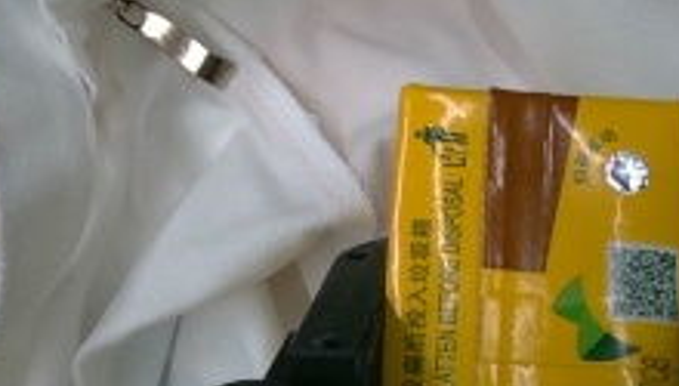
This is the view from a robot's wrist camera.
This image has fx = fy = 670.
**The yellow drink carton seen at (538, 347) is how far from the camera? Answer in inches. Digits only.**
2.7

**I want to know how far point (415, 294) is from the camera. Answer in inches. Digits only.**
2.9

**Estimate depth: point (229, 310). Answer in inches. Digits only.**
7.1

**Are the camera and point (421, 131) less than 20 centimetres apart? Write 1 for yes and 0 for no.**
1

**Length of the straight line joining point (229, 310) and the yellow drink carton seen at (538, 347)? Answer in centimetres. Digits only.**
12.3

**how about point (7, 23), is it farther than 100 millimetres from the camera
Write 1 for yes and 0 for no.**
1

